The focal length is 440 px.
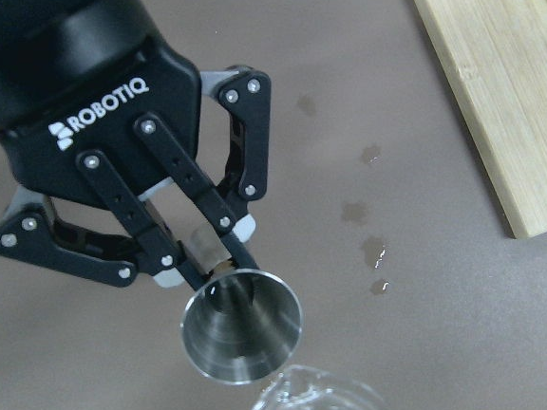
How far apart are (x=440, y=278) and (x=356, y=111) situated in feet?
0.502

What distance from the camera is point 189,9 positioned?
0.375 metres

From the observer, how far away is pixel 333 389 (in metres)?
0.334

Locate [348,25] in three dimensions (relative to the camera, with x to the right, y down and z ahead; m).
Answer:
(0.065, -0.157, 0.381)

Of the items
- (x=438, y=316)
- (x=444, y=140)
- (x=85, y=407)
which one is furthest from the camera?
(x=444, y=140)

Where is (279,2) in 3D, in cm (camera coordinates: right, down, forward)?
(0.5, -17.7, 38.1)

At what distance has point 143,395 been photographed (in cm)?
32.6

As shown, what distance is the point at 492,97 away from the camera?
0.360 metres

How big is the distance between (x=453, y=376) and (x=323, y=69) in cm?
26.9

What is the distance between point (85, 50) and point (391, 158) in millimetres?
275

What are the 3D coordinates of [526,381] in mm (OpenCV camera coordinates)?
(199, 139, 343)

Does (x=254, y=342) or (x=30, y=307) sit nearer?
(x=254, y=342)

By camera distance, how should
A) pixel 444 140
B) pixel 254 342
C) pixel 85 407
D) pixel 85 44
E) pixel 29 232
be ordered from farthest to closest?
pixel 444 140
pixel 85 407
pixel 254 342
pixel 29 232
pixel 85 44

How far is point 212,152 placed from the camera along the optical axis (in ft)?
1.172

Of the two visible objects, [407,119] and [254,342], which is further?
[407,119]

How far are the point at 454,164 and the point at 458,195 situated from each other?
0.085 feet

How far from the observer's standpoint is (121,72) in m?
0.157

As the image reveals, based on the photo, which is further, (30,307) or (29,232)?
(30,307)

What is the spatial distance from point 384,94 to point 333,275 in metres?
0.160

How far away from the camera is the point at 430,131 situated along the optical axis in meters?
0.371

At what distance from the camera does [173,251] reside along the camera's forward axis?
190 mm

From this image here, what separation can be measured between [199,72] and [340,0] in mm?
264

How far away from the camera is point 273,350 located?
0.604ft
